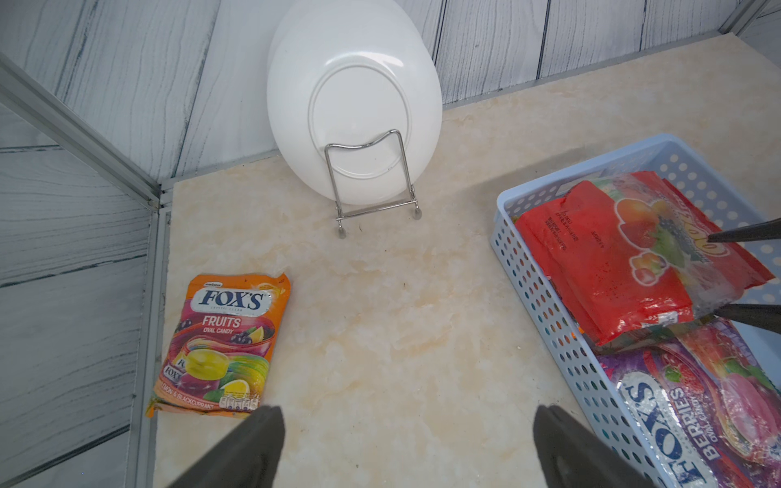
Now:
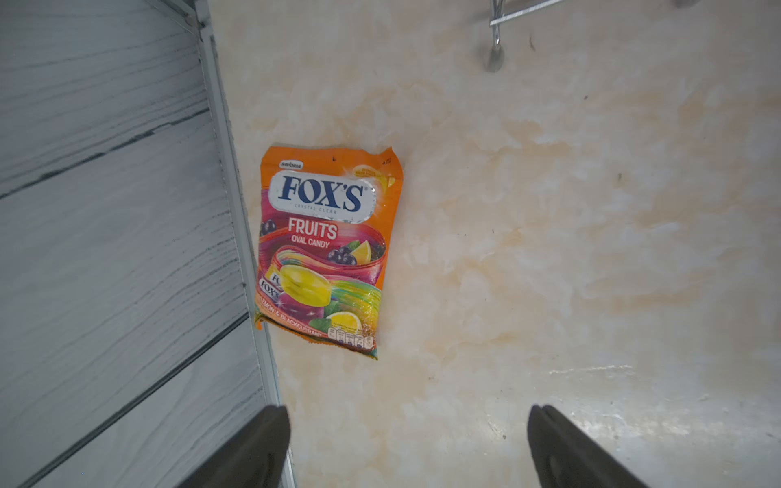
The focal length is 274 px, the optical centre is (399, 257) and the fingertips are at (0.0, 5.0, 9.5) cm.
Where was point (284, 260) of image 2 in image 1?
[193, 346]
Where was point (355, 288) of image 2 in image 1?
[249, 360]
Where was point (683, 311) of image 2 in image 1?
[443, 349]
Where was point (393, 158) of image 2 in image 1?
[286, 279]
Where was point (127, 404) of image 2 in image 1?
out of view
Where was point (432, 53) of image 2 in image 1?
[312, 229]
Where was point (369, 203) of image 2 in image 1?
[266, 304]
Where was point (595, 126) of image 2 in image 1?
[391, 262]
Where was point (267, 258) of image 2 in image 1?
[178, 347]
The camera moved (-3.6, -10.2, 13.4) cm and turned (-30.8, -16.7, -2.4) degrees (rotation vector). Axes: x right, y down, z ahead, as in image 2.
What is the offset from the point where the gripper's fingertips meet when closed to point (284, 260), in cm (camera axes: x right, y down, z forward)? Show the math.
Match in image 1: (193, 346)
Lens distortion: small, but non-square pixels can throw off triangulation
Depth by eye ≈ 23.1 cm
Right of the camera = (x − centre x) × depth ÷ focal length = (284 − 399) × 23.1 ÷ 274 = -9.7 cm
Down from the camera = (y − centre y) × depth ÷ focal length = (260 − 257) × 23.1 ÷ 274 = 0.3 cm
From the fingertips = (right, down, depth) − fingertips = (-9.7, 0.3, 23.1) − (0.0, 5.0, 9.5) = (-9.7, -4.7, 13.6) cm
If I closed now, would that point be between the fingertips? no
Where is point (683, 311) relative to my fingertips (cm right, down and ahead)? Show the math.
Match in image 1: (443, 349)
Lens distortion: small
With the camera's turn undone = (443, 349) rotated by (30.8, 16.7, 2.4) degrees = (529, 202)
Parallax in x = 529 − 683 = -154 px
Pixels from centre = 529 − 399 = 130 px
Depth = (focal length × move right − pixels from centre × move ahead) ÷ parallax = (274 × (-3.6) − 130 × 13.4) ÷ (-154) = (-986.4 − 1742) ÷ (-154) = -2728.4 ÷ (-154) = 17.7 cm
Right of the camera ≈ 18.4 cm
Down from the camera ≈ 3.2 cm
From the fingertips = (right, down, depth) − fingertips = (18.4, 3.2, 17.7) − (0.0, 5.0, 9.5) = (18.4, -1.8, 8.2) cm
If I closed now, would that point be between the fingertips? no
